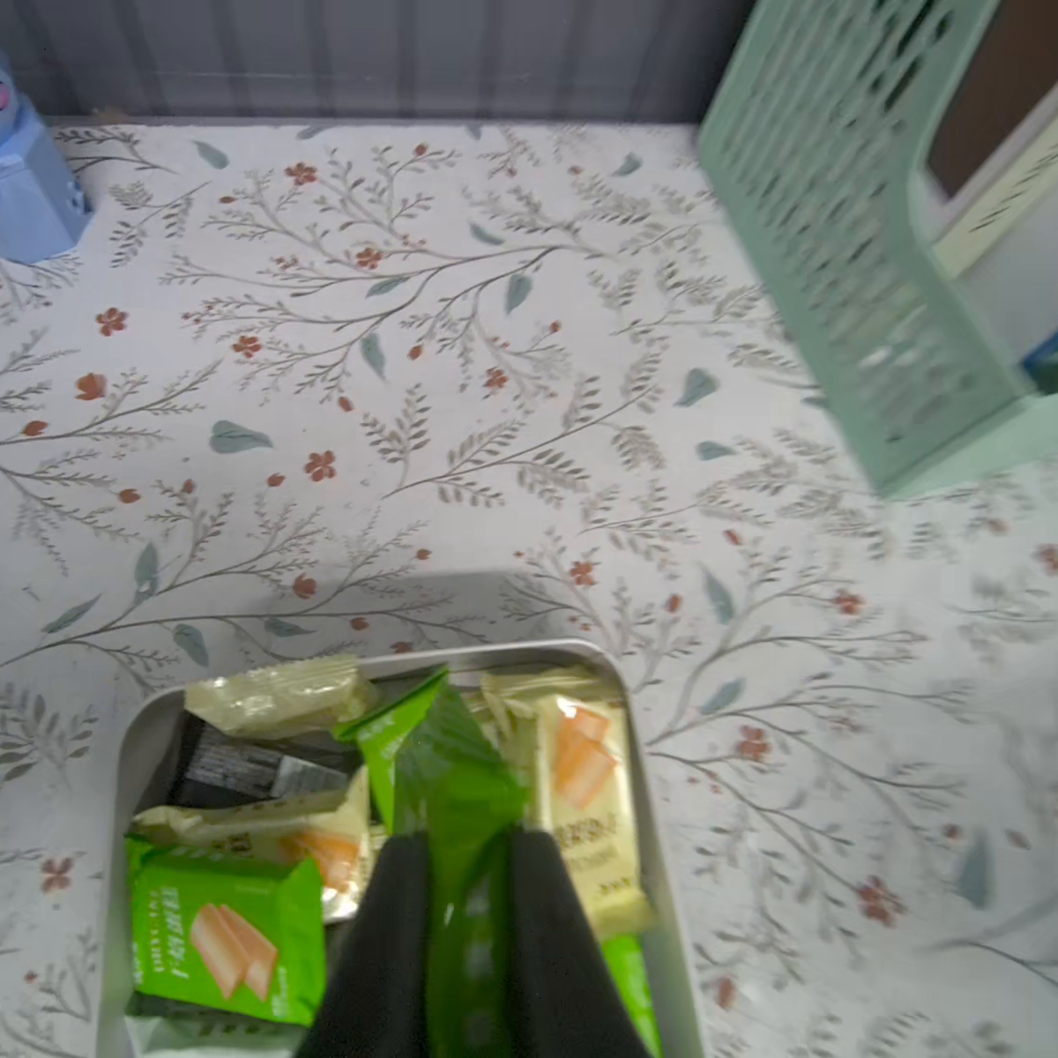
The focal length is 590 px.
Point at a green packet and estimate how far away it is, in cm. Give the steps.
Location: (228, 935)
Edge pixels: (131, 920), (324, 944)
Apparent span = sqrt((324 - 131)^2 + (944 - 920)^2) = 194 px
True span ≈ 6.5 cm
Distance = focal length * true span / apparent span = 590 * 6.5 / 194 = 19.8 cm
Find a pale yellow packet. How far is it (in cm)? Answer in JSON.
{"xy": [569, 699], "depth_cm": 21.4}
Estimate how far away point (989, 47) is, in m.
0.24
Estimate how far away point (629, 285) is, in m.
0.37
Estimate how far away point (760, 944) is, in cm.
24.5
